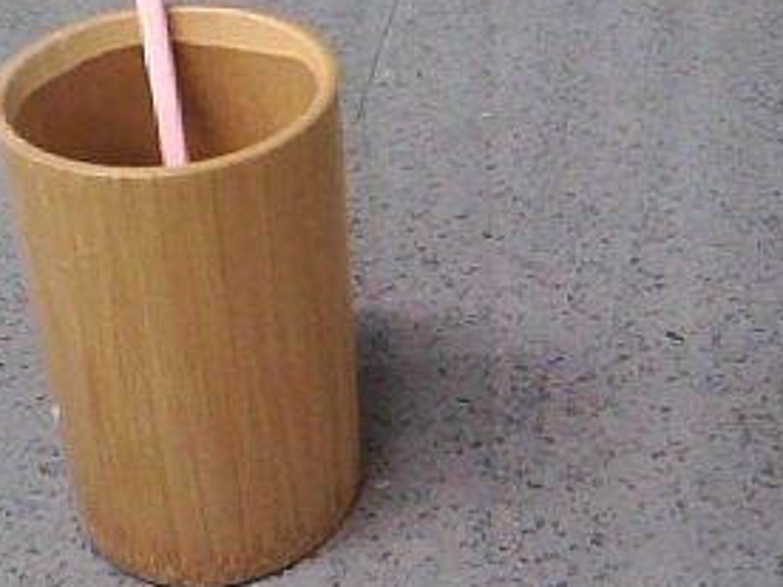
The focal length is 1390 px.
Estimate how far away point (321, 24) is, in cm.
62.7
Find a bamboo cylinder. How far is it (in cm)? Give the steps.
Position in the image: (194, 299)
Edges: (34, 305), (349, 288)
Apparent size = √((349 − 34)² + (305 − 288)²) = 315 px
True size ≈ 7.5 cm
Depth = focal length × true size / apparent size = 1390 × 7.5 / 315 = 33.1 cm
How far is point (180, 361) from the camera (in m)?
0.32
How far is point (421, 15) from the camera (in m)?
0.63
